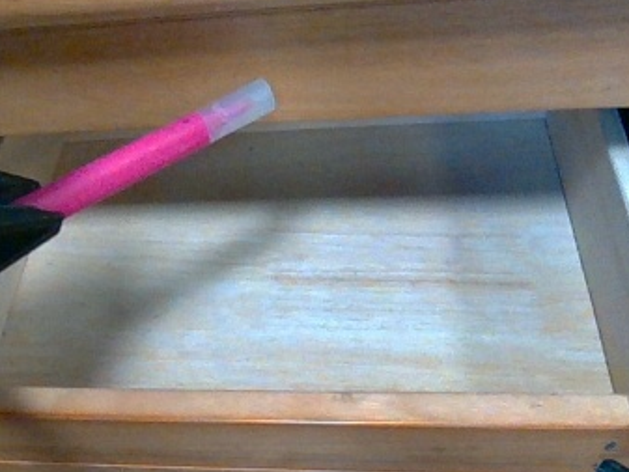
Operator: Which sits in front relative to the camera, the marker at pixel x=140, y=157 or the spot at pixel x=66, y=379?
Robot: The marker at pixel x=140, y=157.
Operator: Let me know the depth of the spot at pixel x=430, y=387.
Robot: 386 millimeters.
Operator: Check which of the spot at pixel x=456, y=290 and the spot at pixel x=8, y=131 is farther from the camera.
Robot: The spot at pixel x=456, y=290.
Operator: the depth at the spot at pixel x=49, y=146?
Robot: 381 millimeters.
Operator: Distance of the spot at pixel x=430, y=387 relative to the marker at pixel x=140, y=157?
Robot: 188 millimeters.
